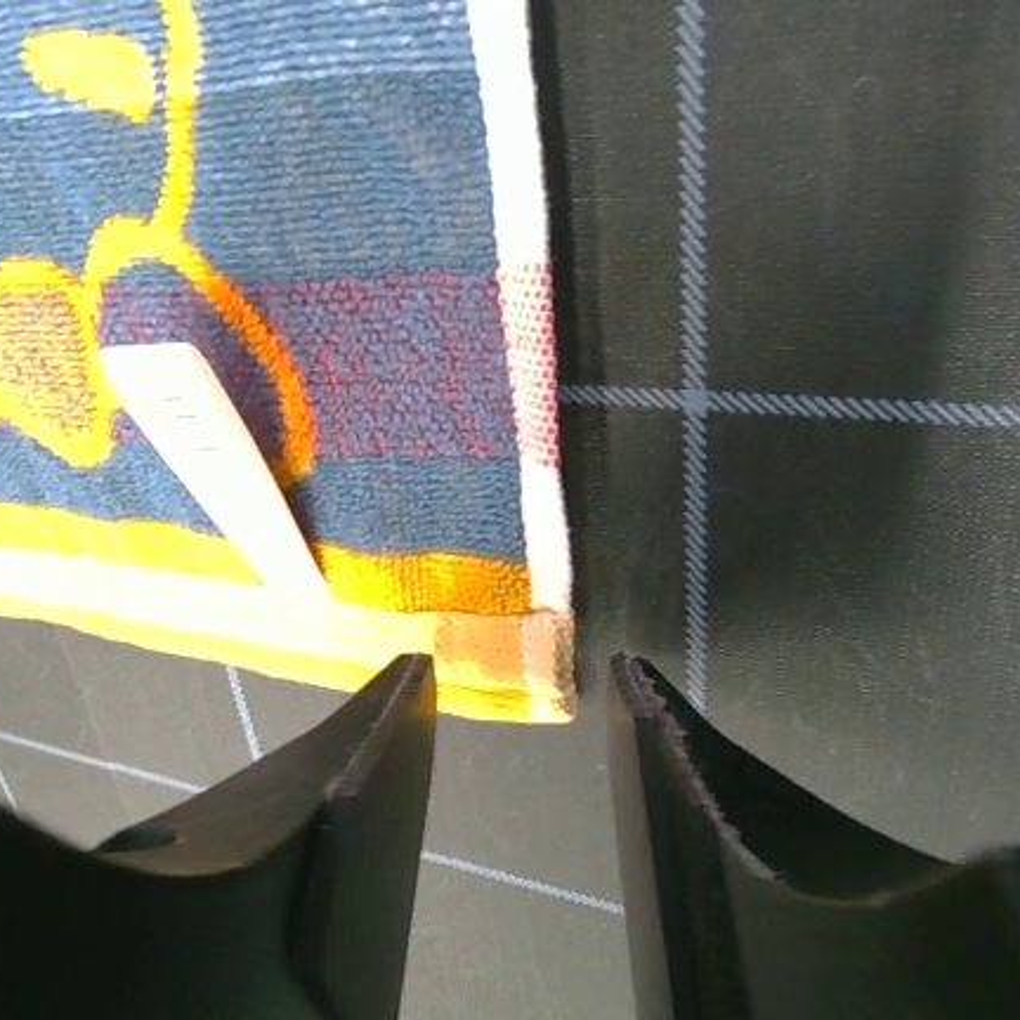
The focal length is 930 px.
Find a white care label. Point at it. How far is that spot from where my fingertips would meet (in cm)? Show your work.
Where the fingertips would meet: at (517, 677), depth ≈ 14.9 cm
White care label: at (166, 388), depth ≈ 14.9 cm
Forward = object depth - fingertip depth = 14.9 - 14.9 = 0.0 cm
Right of the fingertips ≈ -5.7 cm
Down from the fingertips ≈ -4.7 cm
Straight-line distance = √(forward² + right² + down²) = √(0.0² + (-5.7)² + (-4.7)²) = 7.4 cm
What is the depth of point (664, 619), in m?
0.150
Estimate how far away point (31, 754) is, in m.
0.265
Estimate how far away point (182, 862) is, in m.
0.063
